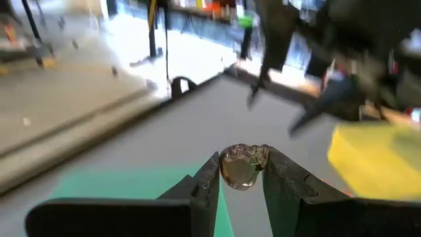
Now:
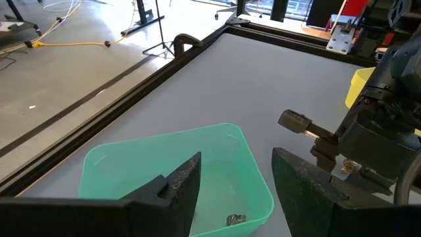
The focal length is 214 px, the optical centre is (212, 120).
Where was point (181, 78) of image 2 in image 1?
[173, 116]
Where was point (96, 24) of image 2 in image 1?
[107, 53]
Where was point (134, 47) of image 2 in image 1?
[139, 78]
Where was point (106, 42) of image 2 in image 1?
[113, 70]
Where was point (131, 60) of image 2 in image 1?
[134, 89]
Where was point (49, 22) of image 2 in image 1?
[65, 46]
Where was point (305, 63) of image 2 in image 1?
[292, 116]
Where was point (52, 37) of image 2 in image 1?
[64, 60]
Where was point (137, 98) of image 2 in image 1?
[127, 130]
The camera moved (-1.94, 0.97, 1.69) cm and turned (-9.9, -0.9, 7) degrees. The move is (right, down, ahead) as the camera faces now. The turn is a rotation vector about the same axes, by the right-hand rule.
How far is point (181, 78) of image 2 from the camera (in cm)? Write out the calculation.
Same point in image 1: (173, 116)
Lens distortion: small
Without the rotation = (173, 116) rotated by (9.9, 0.9, -7) degrees = (173, 83)
Disparity in x = 173 − 181 = -8 px, too small to triangulate
Estimated depth ≈ 46.4 cm
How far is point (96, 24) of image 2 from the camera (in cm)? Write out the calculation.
Same point in image 1: (107, 53)
Lens distortion: small
Without the rotation = (107, 53) rotated by (9.9, 0.9, -7) degrees = (94, 25)
Disparity in x = 94 − 96 = -2 px, too small to triangulate
Estimated depth ≈ 273.5 cm
